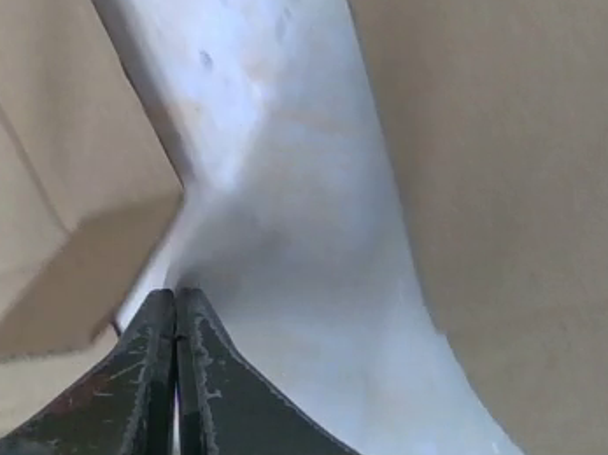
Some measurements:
Input: what's the real distance the spot at (x=507, y=219) to the spot at (x=67, y=18)
A rough figure will do.
Output: ~3 in
Input: Give me the depth of the spot at (x=202, y=156). A rough figure will do.
Output: The depth is 5 in.
Input: Range to the spot at (x=67, y=18)? A rough figure will do.
Output: It's roughly 5 in from the lens.
Input: If I drew a straight line from the spot at (x=319, y=371) to the spot at (x=517, y=147), how long would it be? A rough figure will do.
Output: Straight line: 2 in.
Input: Tell me the distance from the viewpoint to the spot at (x=319, y=371). A rough figure will do.
Output: 6 in.
Input: What depth does the camera see the spot at (x=507, y=219) at? A rough figure will do.
Output: The spot at (x=507, y=219) sits about 5 in away.
